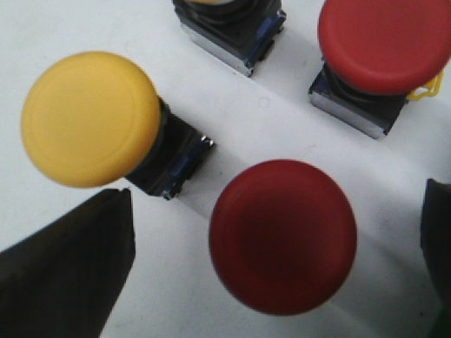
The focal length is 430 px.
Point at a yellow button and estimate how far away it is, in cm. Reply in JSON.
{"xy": [92, 110], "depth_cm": 11.7}
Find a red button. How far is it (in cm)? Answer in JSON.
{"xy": [283, 228], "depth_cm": 10.9}
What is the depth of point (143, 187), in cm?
15.3
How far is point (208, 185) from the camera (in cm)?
18.8
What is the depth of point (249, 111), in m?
0.19
